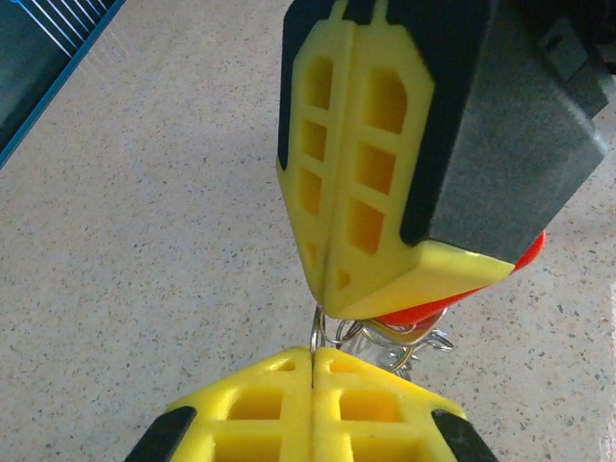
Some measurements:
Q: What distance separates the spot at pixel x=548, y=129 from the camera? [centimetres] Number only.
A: 6.2
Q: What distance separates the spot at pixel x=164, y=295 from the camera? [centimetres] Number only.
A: 32.2
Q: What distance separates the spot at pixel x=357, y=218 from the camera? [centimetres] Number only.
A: 7.6
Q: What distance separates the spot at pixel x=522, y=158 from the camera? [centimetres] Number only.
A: 6.2
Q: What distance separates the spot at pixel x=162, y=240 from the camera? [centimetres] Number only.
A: 35.1
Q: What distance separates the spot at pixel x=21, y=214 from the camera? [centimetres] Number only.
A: 41.6
